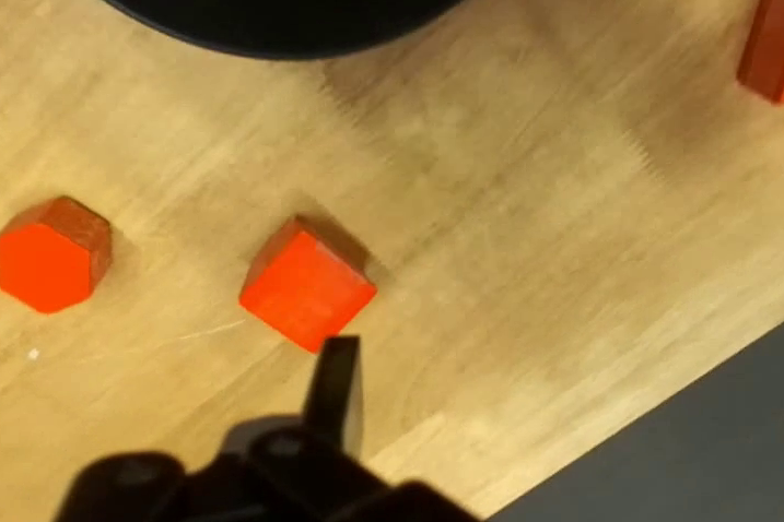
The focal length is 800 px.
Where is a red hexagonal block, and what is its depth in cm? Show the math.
Location: (51, 249)
Edges: (22, 301), (81, 205)
Span in pixels = √((81 - 22)² + (301 - 205)²) = 113 px
True span ≈ 4.3 cm
Distance from the camera = focal length · true span / span in pixels = 800 · 4.3 / 113 = 30.4 cm
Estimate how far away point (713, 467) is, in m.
0.423
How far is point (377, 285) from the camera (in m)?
0.352
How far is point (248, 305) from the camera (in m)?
0.318
